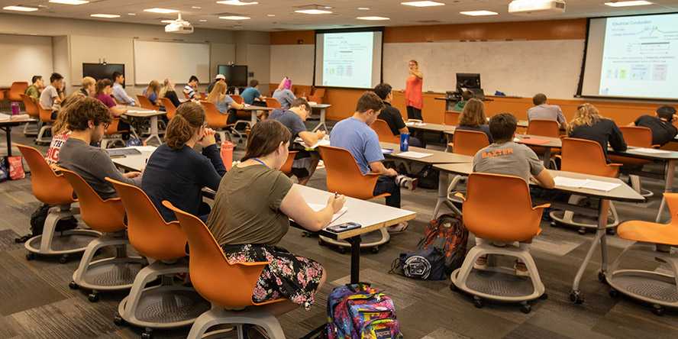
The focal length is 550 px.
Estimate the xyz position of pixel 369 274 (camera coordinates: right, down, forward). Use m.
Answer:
(0.22, 0.76, 3.98)

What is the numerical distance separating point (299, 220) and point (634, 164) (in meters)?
5.03

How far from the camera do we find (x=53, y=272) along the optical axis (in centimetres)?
387

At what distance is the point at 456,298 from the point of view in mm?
3598

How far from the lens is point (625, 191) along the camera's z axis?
3490mm

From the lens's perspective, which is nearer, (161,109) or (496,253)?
(496,253)

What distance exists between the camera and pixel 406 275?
3.95 meters

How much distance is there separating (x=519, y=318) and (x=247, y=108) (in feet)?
23.3

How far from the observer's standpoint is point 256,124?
261 centimetres

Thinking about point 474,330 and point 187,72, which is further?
point 187,72

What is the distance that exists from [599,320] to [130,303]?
273 cm

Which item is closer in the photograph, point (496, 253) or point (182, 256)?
point (182, 256)

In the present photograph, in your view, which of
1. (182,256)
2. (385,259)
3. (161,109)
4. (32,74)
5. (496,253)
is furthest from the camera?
(32,74)

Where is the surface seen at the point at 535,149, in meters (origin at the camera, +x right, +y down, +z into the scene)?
(2.42, -0.25, 6.80)

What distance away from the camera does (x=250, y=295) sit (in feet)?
7.53

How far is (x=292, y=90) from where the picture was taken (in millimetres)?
16609

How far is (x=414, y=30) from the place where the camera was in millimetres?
13586

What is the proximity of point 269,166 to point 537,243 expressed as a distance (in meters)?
3.11

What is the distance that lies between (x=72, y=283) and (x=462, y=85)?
7.64 metres

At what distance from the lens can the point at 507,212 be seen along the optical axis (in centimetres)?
335

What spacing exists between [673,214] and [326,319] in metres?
2.43

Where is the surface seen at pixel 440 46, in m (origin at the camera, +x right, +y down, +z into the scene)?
(2.42, -2.92, 13.10)

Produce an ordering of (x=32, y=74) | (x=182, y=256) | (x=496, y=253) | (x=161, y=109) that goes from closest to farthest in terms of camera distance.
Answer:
(x=182, y=256)
(x=496, y=253)
(x=161, y=109)
(x=32, y=74)
